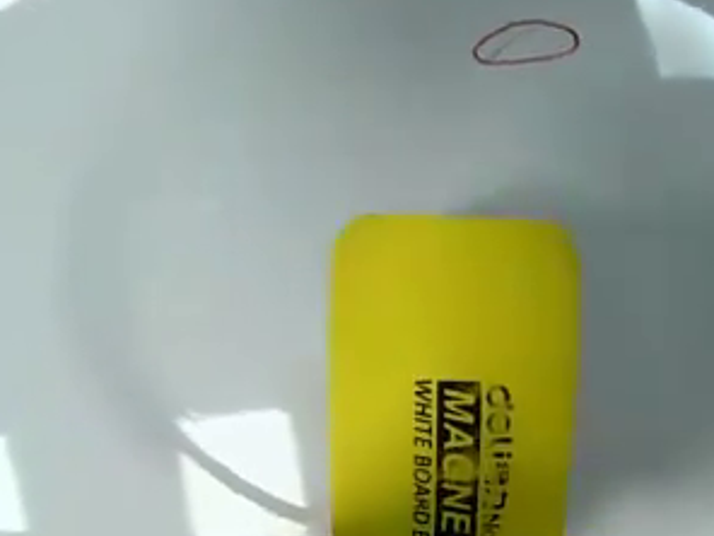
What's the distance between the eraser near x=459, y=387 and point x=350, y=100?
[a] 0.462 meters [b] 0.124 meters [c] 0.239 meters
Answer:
b
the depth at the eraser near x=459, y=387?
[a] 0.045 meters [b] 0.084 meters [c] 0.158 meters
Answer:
b
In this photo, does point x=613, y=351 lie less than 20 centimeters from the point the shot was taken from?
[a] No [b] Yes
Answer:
b
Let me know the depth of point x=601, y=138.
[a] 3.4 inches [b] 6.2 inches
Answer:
b
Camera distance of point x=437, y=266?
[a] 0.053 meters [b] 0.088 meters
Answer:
b
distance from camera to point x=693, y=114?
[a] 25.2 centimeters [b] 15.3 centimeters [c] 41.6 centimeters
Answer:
b
